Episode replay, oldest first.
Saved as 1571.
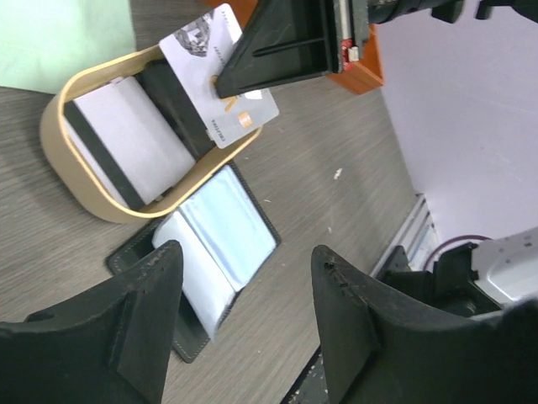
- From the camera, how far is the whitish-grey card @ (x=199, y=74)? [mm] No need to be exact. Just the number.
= 247
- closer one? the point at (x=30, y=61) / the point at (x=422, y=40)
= point at (x=30, y=61)
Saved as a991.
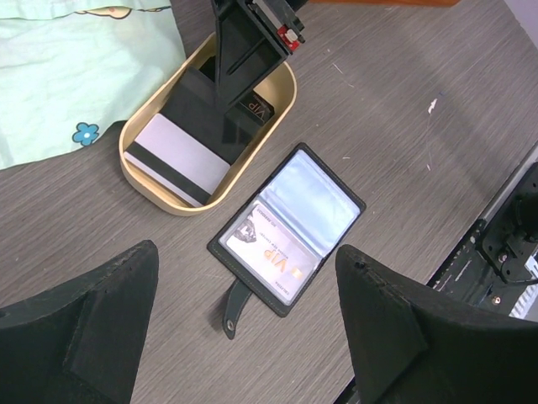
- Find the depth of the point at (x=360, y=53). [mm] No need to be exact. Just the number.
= 465
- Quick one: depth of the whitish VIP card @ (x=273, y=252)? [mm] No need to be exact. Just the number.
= 359
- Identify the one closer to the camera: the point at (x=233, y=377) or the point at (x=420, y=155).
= point at (x=233, y=377)
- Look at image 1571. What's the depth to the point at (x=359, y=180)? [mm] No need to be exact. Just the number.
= 571
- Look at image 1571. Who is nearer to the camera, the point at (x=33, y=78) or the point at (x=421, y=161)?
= point at (x=33, y=78)
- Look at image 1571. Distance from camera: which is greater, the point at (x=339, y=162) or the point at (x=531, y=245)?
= point at (x=339, y=162)
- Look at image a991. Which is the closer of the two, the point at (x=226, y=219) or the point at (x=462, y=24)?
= point at (x=226, y=219)
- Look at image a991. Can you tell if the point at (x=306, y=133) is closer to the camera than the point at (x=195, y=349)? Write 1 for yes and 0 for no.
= 0
